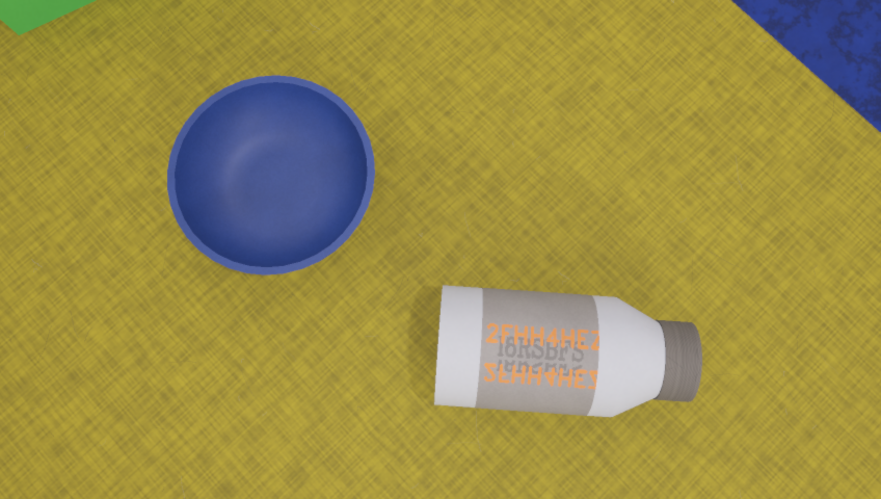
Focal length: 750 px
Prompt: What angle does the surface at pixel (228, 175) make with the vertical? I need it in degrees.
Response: 69

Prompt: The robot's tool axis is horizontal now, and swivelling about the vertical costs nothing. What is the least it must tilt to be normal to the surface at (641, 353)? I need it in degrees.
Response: 63

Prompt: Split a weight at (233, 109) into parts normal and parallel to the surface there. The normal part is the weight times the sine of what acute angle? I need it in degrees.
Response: 27

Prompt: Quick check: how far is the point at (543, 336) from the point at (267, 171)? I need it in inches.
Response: 5

